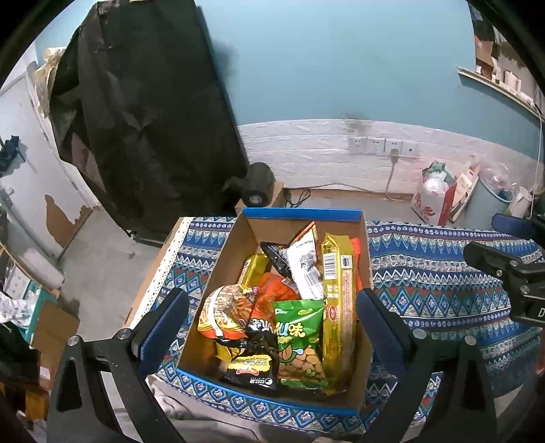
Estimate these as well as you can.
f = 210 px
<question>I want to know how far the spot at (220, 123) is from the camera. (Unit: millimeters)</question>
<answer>I'd estimate 754 millimeters.</answer>
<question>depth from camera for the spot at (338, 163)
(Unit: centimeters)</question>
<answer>The camera is 91.8 centimeters from the spot at (338, 163).</answer>
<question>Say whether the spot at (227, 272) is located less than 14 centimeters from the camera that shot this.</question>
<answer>nope</answer>
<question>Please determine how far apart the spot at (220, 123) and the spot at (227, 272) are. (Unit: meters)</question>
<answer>It comes to 0.661 meters.</answer>
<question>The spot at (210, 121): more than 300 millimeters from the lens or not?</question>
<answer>yep</answer>
